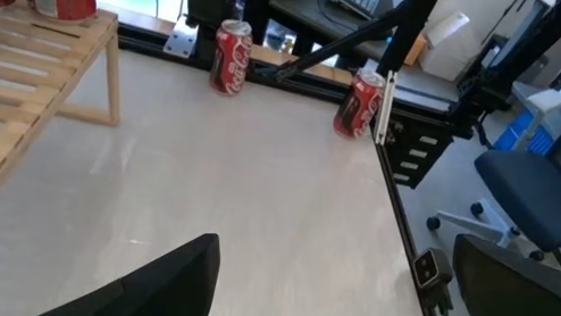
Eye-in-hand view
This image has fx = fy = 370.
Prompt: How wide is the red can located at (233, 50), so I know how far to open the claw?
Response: Close to 6.0 centimeters.

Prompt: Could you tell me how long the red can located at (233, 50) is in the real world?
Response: About 13.2 centimeters, I think.

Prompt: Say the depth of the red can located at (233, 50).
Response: The red can located at (233, 50) sits about 63.8 centimeters away.

